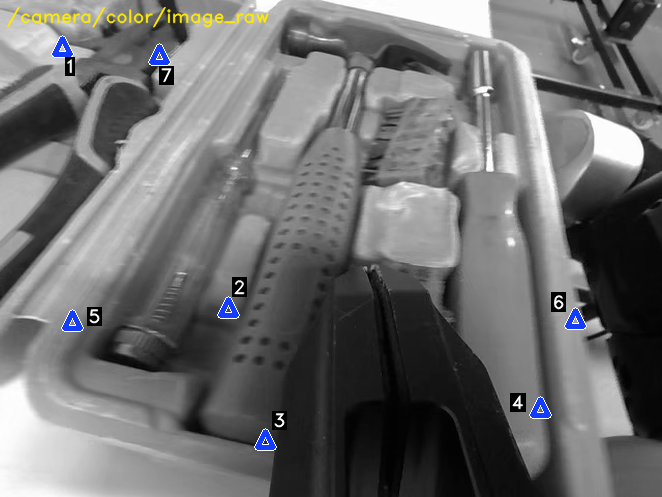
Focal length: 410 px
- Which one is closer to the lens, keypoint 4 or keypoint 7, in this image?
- Keypoint 4.
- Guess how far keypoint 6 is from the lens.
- 10.5 cm.
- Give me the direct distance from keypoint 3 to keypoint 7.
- 14.0 cm.
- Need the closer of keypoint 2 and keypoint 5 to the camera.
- Keypoint 5.
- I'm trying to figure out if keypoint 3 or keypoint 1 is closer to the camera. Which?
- Keypoint 3.
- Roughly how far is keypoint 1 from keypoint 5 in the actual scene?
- 12.5 cm.
